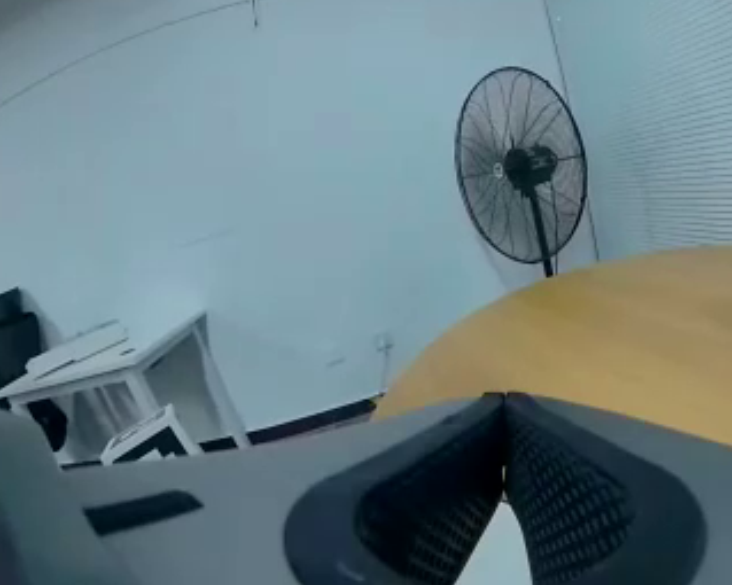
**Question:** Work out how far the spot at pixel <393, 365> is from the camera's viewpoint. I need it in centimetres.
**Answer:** 187.8 centimetres

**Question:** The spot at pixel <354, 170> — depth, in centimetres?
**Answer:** 162.0 centimetres

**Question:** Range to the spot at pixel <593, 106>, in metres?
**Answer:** 1.056 metres

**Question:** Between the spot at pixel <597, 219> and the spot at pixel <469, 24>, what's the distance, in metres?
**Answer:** 1.200 metres

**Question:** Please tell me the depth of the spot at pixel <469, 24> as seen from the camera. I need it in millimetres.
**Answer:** 1363 millimetres

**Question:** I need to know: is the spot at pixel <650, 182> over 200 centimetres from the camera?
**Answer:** Nope

